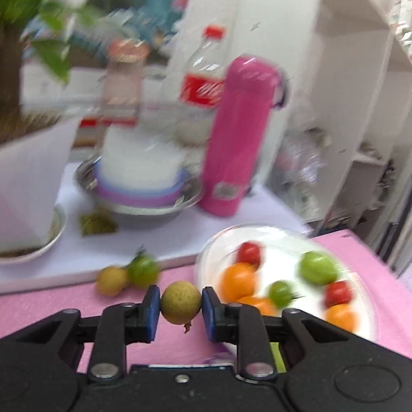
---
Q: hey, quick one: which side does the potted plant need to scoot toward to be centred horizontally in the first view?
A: Right
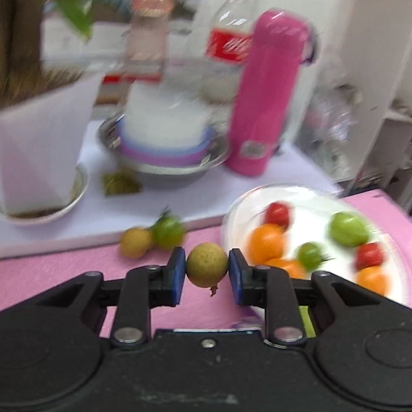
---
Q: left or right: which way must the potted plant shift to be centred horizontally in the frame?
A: Right
